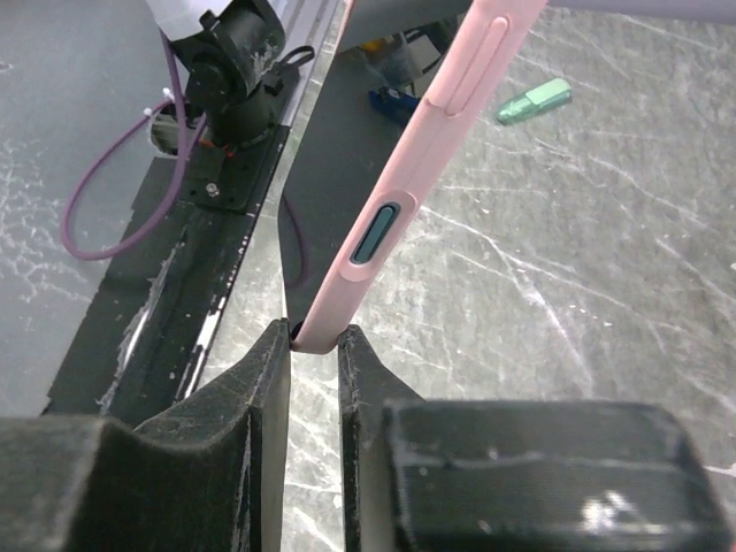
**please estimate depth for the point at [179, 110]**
40.7 cm

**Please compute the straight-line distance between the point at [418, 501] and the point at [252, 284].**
42.8 cm

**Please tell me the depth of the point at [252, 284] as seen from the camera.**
44.6 cm

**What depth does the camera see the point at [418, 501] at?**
3.1 cm

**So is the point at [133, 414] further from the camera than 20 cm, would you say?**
yep

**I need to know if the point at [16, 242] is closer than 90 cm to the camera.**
yep

